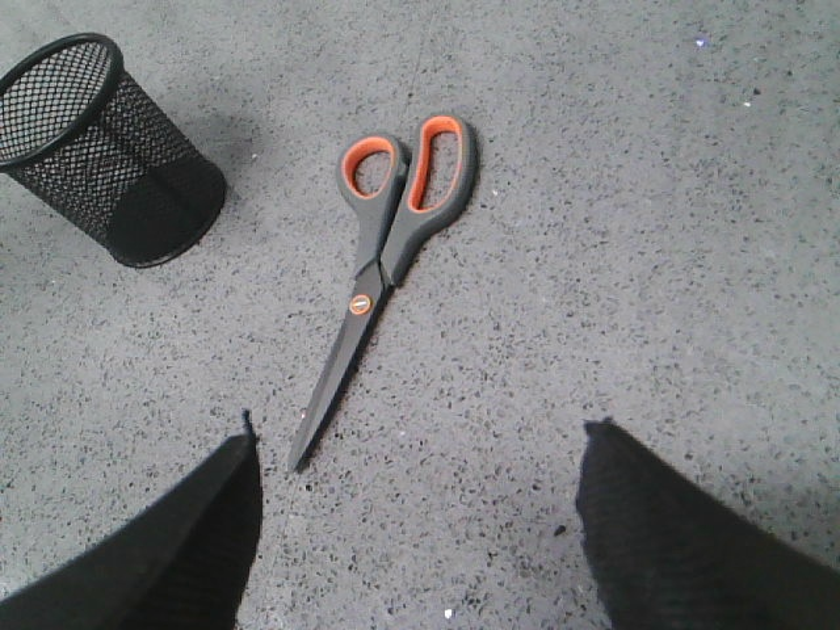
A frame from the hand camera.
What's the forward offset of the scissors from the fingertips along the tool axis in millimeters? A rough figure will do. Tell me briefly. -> 216 mm more.
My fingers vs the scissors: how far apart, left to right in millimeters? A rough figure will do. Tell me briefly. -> About 12 mm to the left.
